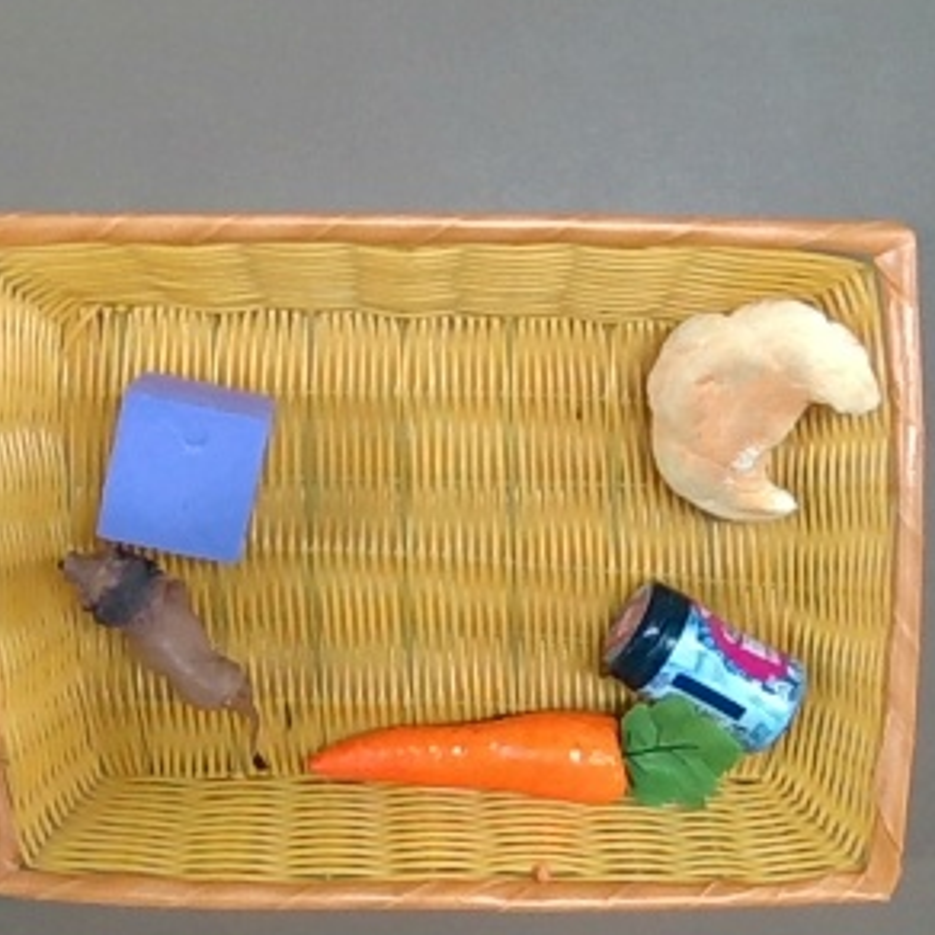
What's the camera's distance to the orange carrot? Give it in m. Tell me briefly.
About 0.547 metres.

